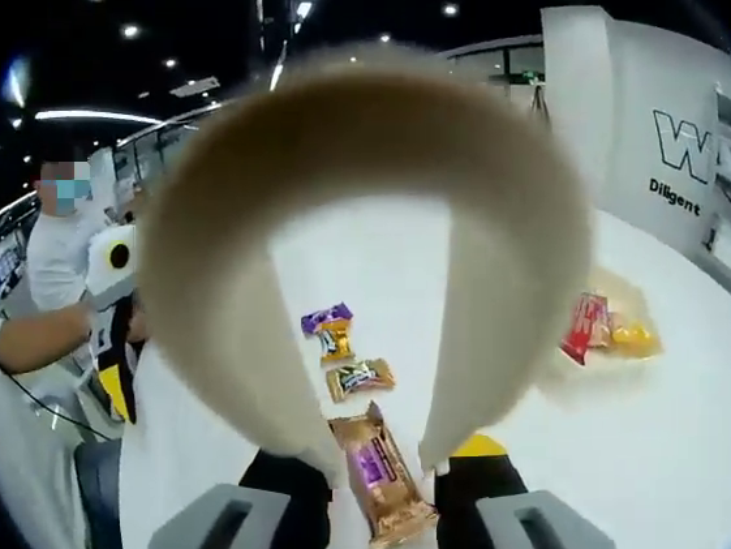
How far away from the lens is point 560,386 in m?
0.163

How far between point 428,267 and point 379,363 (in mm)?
162

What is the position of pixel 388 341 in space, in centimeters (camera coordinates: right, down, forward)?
(2.0, 5.5, 22.4)

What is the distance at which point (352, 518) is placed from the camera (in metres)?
0.103

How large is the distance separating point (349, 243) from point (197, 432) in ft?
1.025

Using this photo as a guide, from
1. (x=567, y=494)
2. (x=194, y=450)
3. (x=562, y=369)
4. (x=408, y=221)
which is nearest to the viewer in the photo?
(x=567, y=494)

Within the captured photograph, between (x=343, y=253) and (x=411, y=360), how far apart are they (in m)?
0.201

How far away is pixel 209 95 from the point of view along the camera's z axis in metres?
3.295

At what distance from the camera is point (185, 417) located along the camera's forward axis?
0.154 m

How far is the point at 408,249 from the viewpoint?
374mm

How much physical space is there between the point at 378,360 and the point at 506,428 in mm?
108

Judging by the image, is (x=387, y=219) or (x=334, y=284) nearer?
(x=334, y=284)

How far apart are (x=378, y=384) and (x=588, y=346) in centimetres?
17.9

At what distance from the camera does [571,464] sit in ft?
0.351

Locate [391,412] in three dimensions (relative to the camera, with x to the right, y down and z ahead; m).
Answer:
(0.017, 0.091, 0.164)

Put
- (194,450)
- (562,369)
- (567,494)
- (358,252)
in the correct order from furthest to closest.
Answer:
1. (358,252)
2. (562,369)
3. (194,450)
4. (567,494)

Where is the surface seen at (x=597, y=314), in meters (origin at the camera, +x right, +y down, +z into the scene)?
(0.217, 0.032, 0.187)

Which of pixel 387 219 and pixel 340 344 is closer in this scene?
pixel 340 344

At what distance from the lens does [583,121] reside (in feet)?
6.035

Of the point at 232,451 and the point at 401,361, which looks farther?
the point at 401,361

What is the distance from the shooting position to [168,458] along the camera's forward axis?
0.122 m

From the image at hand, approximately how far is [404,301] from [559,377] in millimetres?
164

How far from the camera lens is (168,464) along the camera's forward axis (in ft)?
0.387
